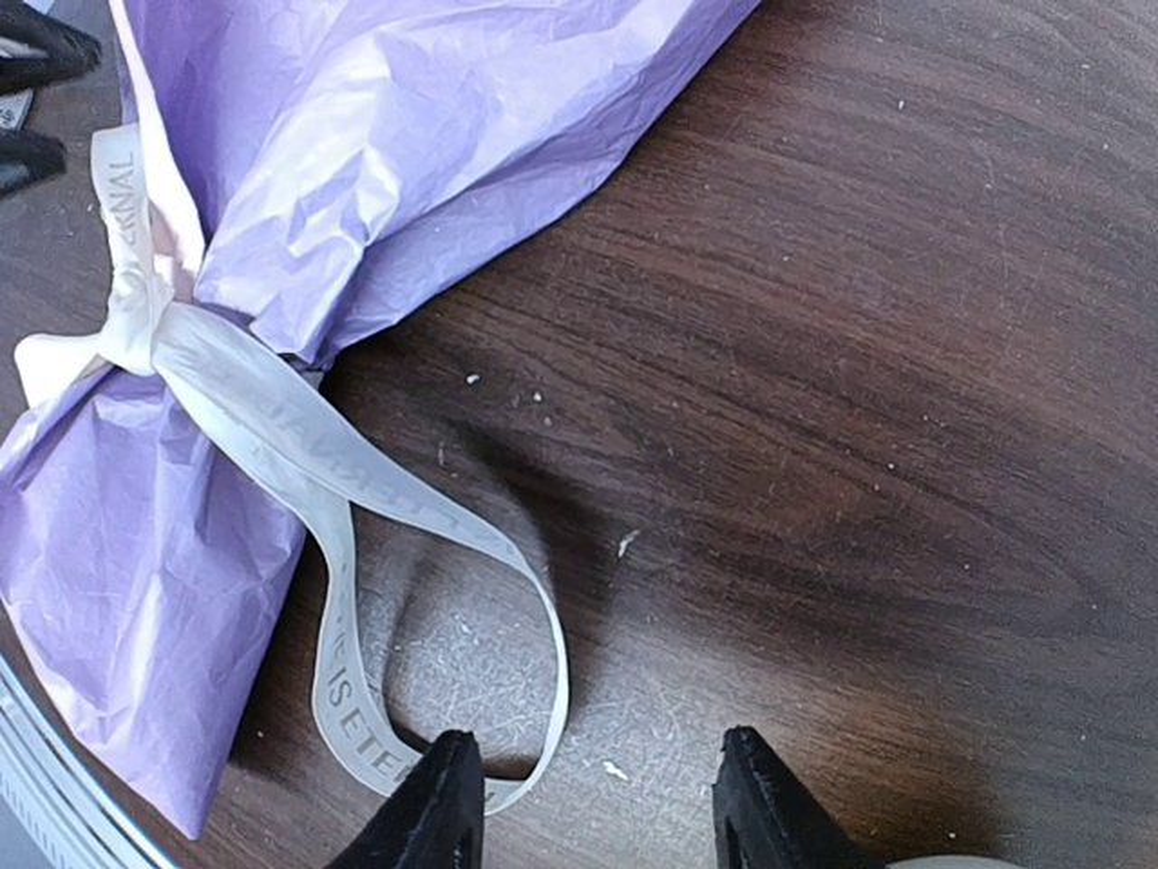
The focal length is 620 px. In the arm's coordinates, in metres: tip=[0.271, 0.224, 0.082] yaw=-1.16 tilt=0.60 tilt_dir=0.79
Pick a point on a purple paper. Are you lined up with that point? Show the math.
Purple paper: at (368, 145)
Where the gripper would land if it went straight down: (661, 661)
Offset right in the image: about -0.053 m
Offset up in the image: about 0.124 m
Image right, in the arm's axes = (cos(yaw), sin(yaw)) = (cos(-1.16), sin(-1.16)) = (0.399, -0.917)
Image up, in the arm's axes = (-sin(yaw), cos(yaw)) = (0.917, 0.399)
Move = offset right * image right + offset up * image up = -0.053 * (0.399, -0.917) + 0.124 * (0.917, 0.399) = (0.093, 0.098) m
New position = tip + move = (0.271, 0.224) + (0.093, 0.098) = (0.364, 0.322) m
Distance to move = sqrt(0.093^2 + 0.098^2) = 0.135 m
Lined up (within 0.02 m)? 0.135 >= 0.02, so no
